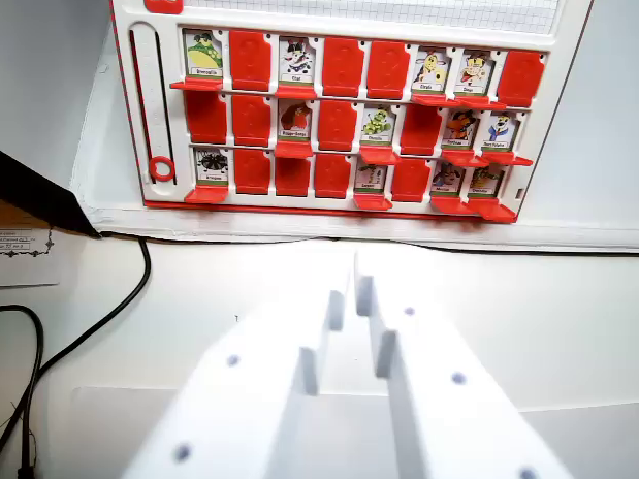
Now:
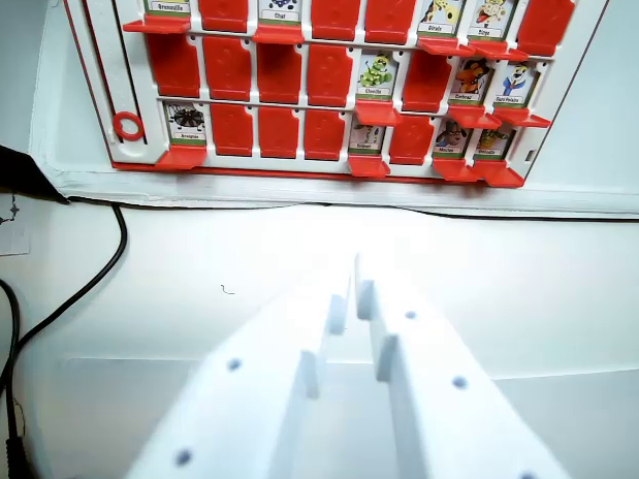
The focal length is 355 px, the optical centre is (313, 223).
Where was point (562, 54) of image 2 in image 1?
[537, 105]
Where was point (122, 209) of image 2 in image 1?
[148, 243]
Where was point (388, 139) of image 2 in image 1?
[390, 179]
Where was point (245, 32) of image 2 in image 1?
[267, 91]
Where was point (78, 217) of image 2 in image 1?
[108, 250]
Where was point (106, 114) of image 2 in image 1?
[144, 157]
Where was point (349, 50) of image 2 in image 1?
[354, 104]
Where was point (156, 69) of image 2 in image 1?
[190, 121]
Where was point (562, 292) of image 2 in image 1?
[564, 325]
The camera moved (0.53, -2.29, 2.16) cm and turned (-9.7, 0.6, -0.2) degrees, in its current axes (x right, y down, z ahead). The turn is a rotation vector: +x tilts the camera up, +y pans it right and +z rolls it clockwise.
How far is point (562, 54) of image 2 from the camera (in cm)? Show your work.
In image 1: (537, 105)
Lens distortion: small
Without the rotation = (537, 105) rotated by (9.7, -0.6, 0.2) degrees = (549, 36)
Disparity in y = 36 - 54 = -18 px
Pixels from centre = 36 - 223 = -187 px
Depth = (focal length * move down - pixels from centre * move ahead) / disparity = (355 * (-2.29) - (-187) * 2.16) / (-18) = (-812.95 - (-403.92)) / (-18) = -409.03 / (-18) = 22.7 cm
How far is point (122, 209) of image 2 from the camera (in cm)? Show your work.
In image 1: (148, 243)
Lens distortion: small
Without the rotation = (148, 243) rotated by (9.7, -0.6, 0.2) degrees = (143, 182)
Disparity in y = 182 - 209 = -27 px
Pixels from centre = 182 - 223 = -41 px
Depth = (focal length * move down - pixels from centre * move ahead) / disparity = (355 * (-2.29) - (-41) * 2.16) / (-27) = (-812.95 - (-88.56)) / (-27) = -724.39 / (-27) = 26.8 cm
